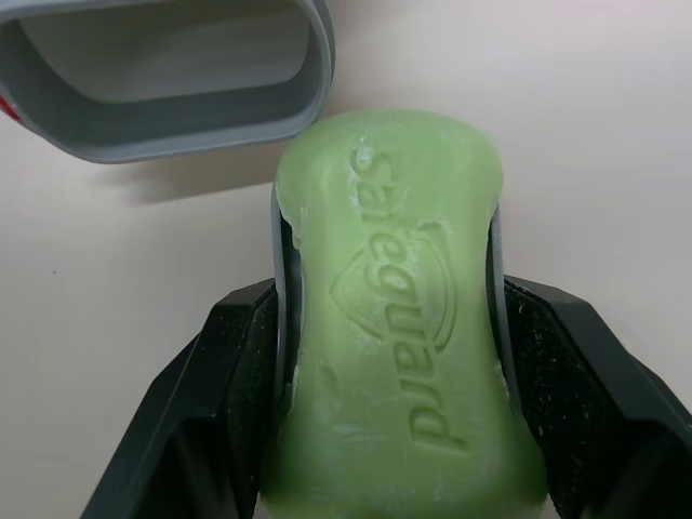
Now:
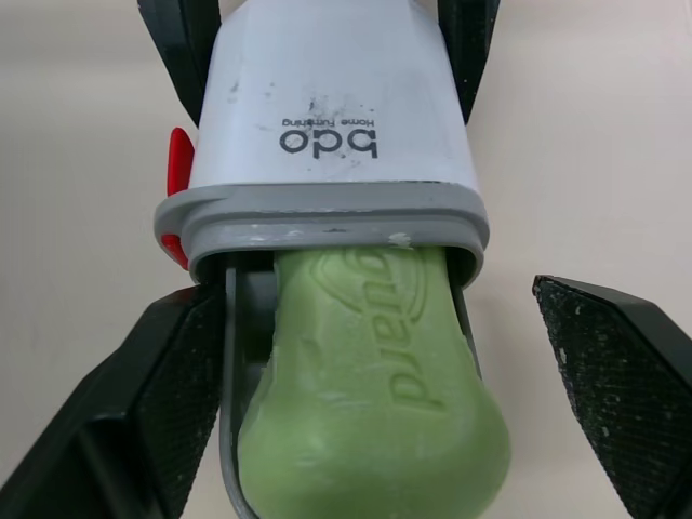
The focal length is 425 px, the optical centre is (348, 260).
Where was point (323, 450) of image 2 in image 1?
moved
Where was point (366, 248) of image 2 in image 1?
moved
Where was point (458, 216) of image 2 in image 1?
moved
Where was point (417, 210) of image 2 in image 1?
moved
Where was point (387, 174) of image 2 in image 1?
moved
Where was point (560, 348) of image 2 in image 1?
on the gripper
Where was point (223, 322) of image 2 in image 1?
on the gripper
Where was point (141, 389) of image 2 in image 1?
on the gripper
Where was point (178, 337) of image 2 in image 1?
on the gripper
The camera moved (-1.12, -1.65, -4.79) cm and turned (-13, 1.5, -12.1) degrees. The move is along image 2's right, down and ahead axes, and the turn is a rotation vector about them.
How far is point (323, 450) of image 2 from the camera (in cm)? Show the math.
Same point in image 1: it moved, so can't triangulate
Depth ~ 6.6 cm
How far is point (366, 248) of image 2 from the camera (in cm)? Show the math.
Same point in image 1: it moved, so can't triangulate
Depth ~ 7.9 cm
